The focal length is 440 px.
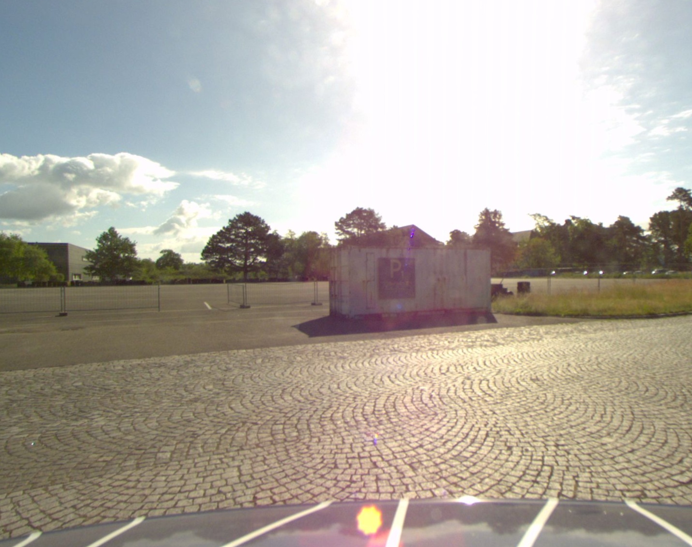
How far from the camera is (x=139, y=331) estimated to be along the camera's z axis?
48.9 ft

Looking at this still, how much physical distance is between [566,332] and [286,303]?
637 inches

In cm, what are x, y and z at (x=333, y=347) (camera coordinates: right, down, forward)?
(-21, 179, 1075)

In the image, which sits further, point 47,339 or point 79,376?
point 47,339

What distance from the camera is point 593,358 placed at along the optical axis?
26.6 feet

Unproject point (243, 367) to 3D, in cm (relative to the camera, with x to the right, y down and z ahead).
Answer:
(-189, 182, 885)

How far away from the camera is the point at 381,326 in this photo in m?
14.3

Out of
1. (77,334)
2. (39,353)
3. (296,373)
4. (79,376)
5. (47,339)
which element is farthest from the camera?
(77,334)

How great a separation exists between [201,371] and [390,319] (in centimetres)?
850

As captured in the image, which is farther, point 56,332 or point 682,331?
point 56,332

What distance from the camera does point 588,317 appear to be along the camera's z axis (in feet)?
48.3

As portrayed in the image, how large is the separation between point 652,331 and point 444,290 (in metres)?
7.12

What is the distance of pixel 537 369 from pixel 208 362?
6.50 m

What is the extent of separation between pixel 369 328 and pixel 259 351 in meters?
4.45

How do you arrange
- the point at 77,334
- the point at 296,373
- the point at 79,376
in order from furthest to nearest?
the point at 77,334 → the point at 79,376 → the point at 296,373

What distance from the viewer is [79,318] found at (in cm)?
1949

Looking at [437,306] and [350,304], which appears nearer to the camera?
[350,304]

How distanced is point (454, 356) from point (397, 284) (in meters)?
6.94

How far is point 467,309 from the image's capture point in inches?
665

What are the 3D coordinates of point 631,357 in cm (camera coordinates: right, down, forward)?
(575, 169, 811)

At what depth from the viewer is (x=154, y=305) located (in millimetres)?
25205

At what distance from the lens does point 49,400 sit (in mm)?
6990

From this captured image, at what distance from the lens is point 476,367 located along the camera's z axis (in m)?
7.76
